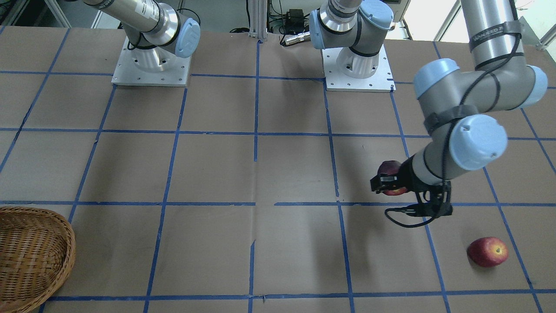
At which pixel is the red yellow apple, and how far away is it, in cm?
(485, 251), 75.8 cm
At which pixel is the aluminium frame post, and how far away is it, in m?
(258, 8), 1.085 m
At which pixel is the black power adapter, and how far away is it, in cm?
(295, 17), 222.3 cm
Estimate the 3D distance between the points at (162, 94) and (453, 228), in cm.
99.8
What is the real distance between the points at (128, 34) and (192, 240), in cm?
67.4
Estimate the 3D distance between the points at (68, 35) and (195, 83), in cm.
55.6
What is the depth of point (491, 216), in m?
0.864
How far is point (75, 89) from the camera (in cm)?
103.0
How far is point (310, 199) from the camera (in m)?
0.867
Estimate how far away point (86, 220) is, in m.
0.806
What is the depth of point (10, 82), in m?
1.033
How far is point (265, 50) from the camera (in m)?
1.160
